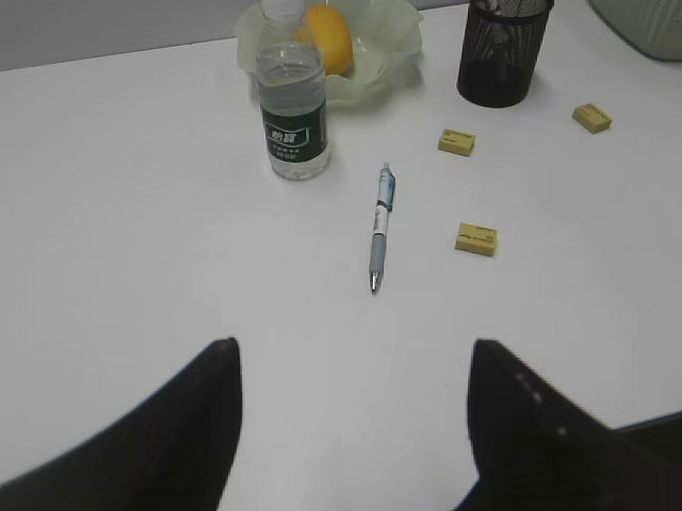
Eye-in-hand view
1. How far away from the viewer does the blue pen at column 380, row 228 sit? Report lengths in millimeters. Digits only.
452
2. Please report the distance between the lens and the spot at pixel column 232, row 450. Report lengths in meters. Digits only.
0.114
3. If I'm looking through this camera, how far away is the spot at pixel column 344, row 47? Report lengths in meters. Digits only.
0.581
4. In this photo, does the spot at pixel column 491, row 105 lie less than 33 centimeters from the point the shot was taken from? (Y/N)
N
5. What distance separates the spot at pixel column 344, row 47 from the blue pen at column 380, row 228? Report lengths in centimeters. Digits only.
24.2
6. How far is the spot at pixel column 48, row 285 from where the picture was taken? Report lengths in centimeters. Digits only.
43.4
